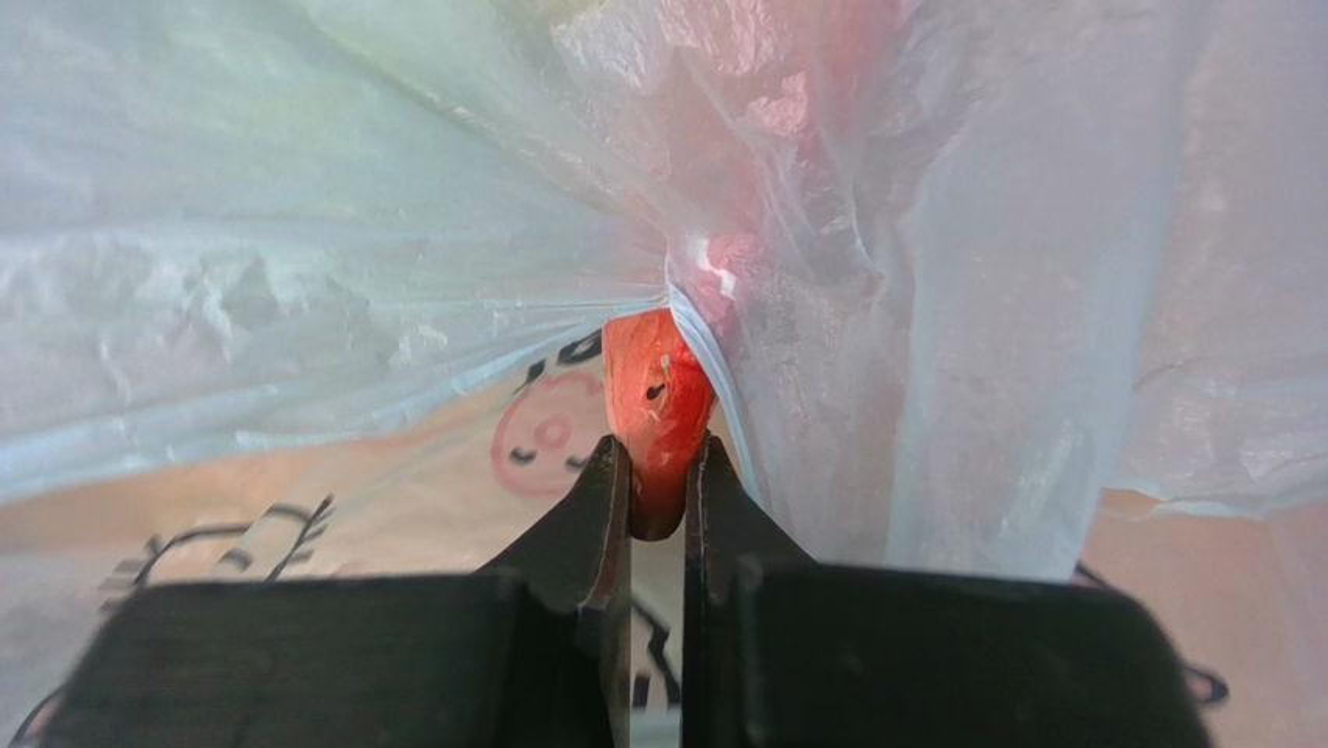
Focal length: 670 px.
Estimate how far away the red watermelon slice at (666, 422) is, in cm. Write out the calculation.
True size ≈ 1.9 cm
Opposite edges: (613, 433), (711, 413)
Apparent size = √((711 - 613)² + (433 - 413)²) = 100 px
Distance = focal length · true size / apparent size = 670 · 1.9 / 100 = 12.7 cm
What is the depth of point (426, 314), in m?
0.180
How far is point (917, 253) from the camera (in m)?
0.164
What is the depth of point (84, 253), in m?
0.195
